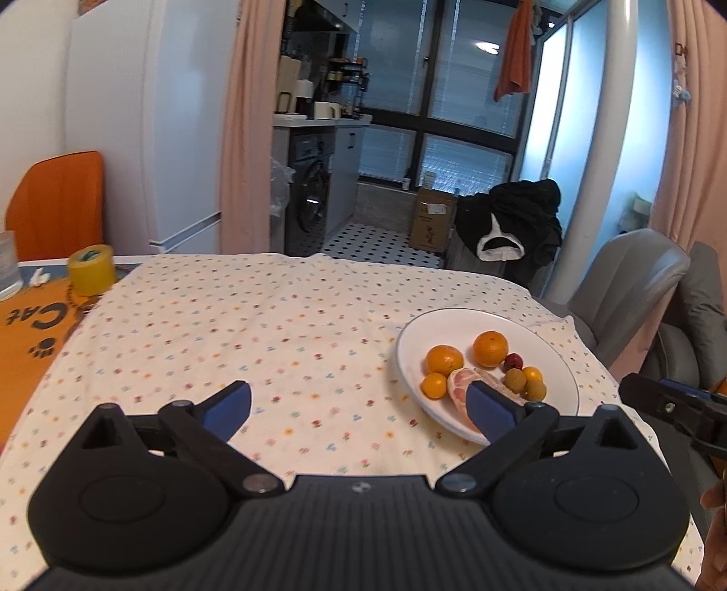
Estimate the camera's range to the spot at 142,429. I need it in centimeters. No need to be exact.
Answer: 8 centimeters
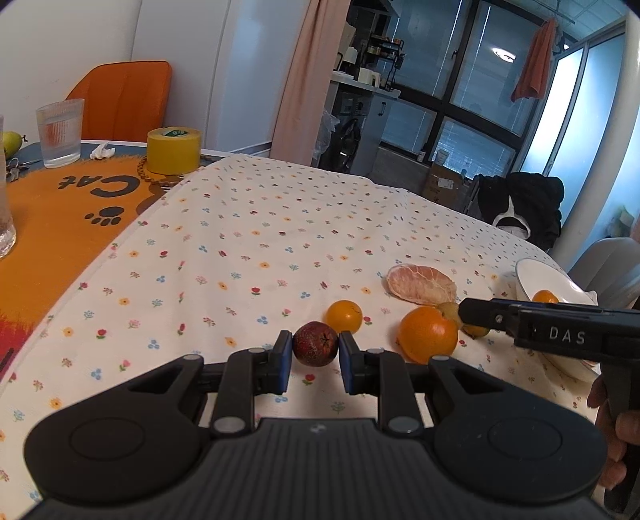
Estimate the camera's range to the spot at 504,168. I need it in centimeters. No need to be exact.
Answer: 225 centimeters
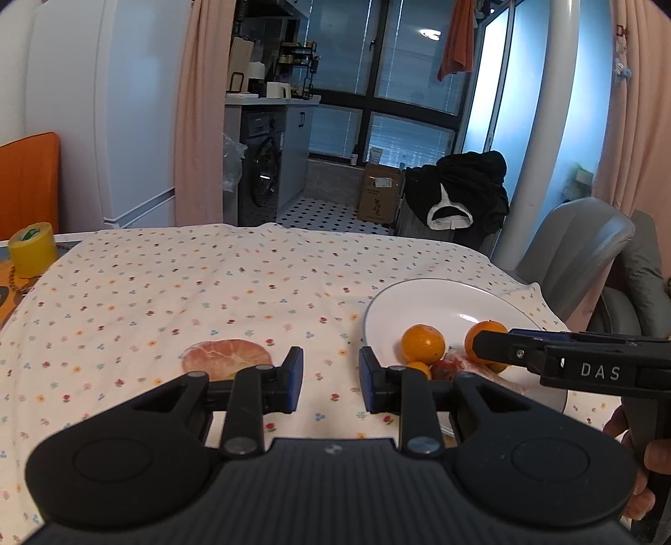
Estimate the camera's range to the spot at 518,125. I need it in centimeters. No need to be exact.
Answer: 121 centimeters
